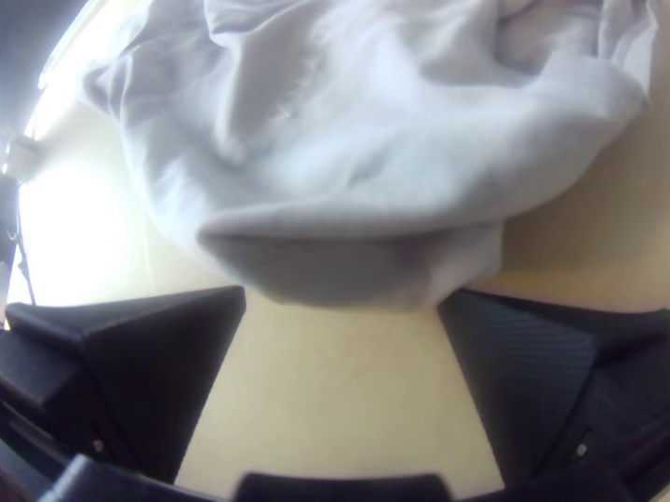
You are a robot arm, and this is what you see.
<question>Depth reading at pixel (435,393) (centimetres)? Reply in plain English.</question>
<answer>Looking through the camera, pixel (435,393) is about 12.7 cm away.</answer>
<question>Which is at a greater distance from the camera, pixel (160,21) or pixel (275,91)? Reply in plain English.</question>
<answer>Between pixel (160,21) and pixel (275,91), the more distant from the lens is pixel (160,21).</answer>
<question>camera to pixel (273,440) distance pls
In centimetres, please. Reply in plain English.</question>
<answer>Relative to the camera, pixel (273,440) sits at a depth of 14.8 cm.</answer>
<question>Find the depth of pixel (100,214). In centimetres, please. Reply in plain English.</question>
<answer>Pixel (100,214) has a depth from the camera of 22.4 cm.</answer>
<question>Can you tell how far pixel (502,284) is from the camera (centimetres)? Reply in plain English.</question>
<answer>Pixel (502,284) is at a depth of 12.4 cm.</answer>
<question>Distance between pixel (100,214) and pixel (435,393) please
In centimetres, please. Reply in plain English.</question>
<answer>Pixel (100,214) and pixel (435,393) sit about 28.2 cm from each other.</answer>
<question>Give the 3D distance separating pixel (184,66) and pixel (502,284). In centimetres, please. Reply in plain English.</question>
<answer>Straight-line distance, pixel (184,66) to pixel (502,284): 21.3 cm.</answer>
<question>i need the depth for pixel (184,66)
In centimetres, please. Reply in plain English.</question>
<answer>The distance from the camera to pixel (184,66) comes out to 15.8 cm.</answer>
